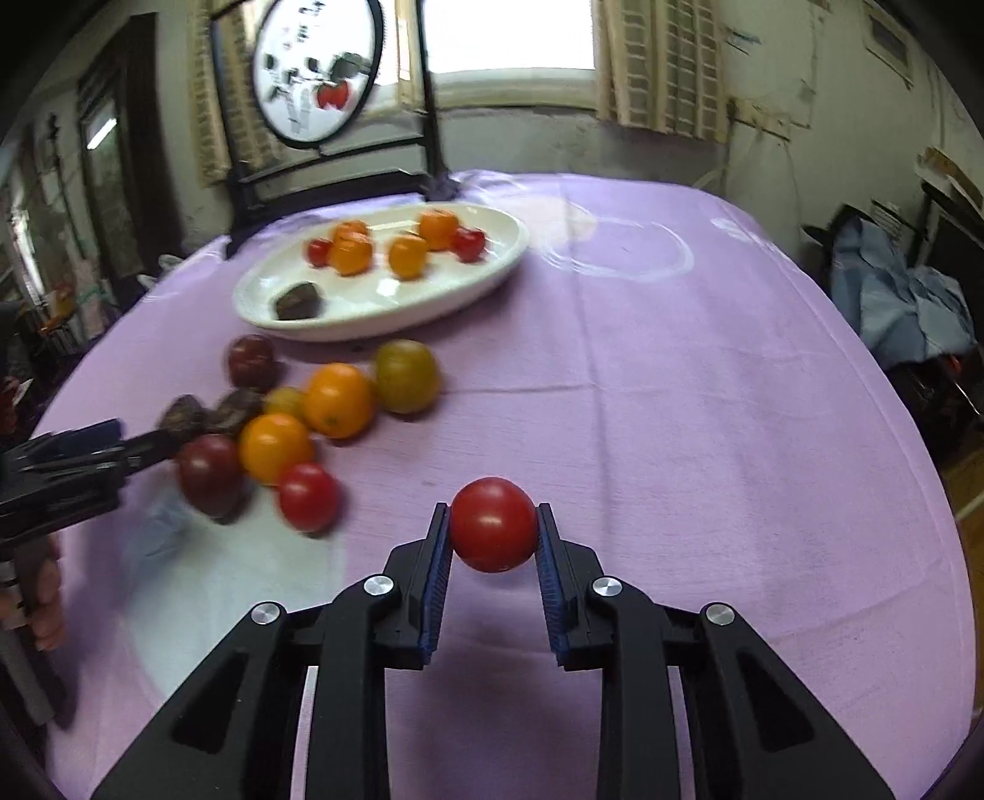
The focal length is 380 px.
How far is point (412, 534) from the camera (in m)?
0.151
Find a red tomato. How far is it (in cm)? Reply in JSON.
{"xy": [493, 517], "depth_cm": 10.7}
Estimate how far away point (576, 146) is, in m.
0.834
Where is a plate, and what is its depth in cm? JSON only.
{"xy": [438, 295], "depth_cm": 21.3}
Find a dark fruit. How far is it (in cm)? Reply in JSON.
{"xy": [210, 473], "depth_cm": 13.9}
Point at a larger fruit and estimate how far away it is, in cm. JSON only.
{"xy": [339, 398], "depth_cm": 17.2}
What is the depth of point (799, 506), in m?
0.134
